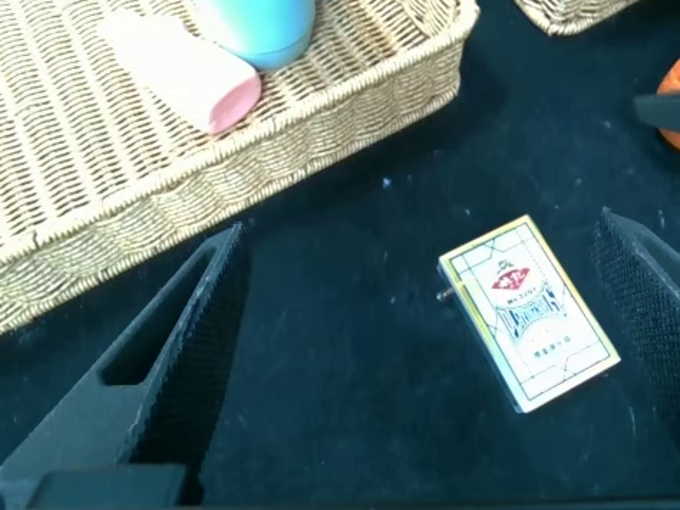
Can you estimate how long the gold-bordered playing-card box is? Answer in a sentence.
The longest measurement of the gold-bordered playing-card box is around 3.8 inches.

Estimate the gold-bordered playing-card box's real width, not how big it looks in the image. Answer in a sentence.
Measured across, the gold-bordered playing-card box comes to 2.4 inches.

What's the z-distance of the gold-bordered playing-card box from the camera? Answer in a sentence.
Along the camera's viewing axis, the gold-bordered playing-card box is 10.0 inches out.

